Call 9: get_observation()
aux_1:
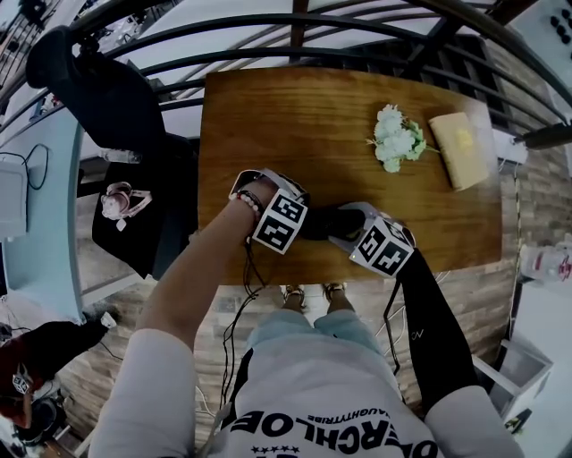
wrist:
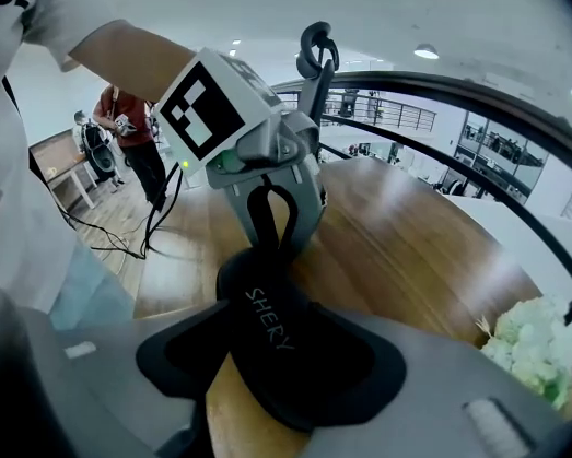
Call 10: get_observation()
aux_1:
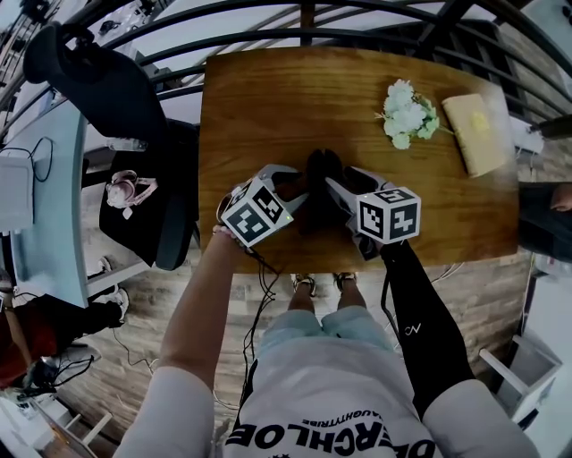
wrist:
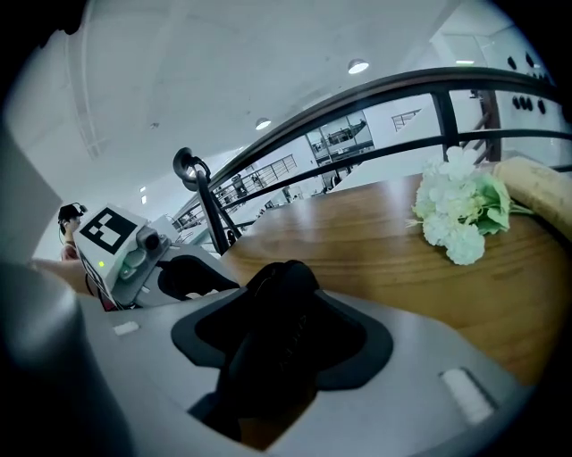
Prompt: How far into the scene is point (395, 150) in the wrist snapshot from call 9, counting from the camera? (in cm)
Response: 396.5 centimetres

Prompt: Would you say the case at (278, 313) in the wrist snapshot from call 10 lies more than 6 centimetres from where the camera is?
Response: yes

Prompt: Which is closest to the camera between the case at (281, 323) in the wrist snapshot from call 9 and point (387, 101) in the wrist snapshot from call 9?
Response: the case at (281, 323) in the wrist snapshot from call 9

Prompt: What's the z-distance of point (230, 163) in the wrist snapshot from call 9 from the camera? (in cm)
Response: 13.2 centimetres

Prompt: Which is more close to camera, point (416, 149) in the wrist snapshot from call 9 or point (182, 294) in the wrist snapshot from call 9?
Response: point (182, 294) in the wrist snapshot from call 9

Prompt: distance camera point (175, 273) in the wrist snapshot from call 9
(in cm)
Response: 18.0 centimetres

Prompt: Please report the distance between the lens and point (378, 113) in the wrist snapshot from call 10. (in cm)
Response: 333.9 centimetres

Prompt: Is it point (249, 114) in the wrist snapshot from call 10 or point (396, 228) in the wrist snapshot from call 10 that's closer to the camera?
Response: point (396, 228) in the wrist snapshot from call 10

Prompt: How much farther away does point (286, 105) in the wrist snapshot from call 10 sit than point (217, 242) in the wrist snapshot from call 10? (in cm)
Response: 327.1 centimetres

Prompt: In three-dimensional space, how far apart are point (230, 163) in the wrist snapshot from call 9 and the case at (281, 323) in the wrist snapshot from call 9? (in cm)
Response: 13.1 centimetres

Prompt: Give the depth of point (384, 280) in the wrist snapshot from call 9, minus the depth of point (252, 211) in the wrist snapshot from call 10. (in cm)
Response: -414.6 centimetres

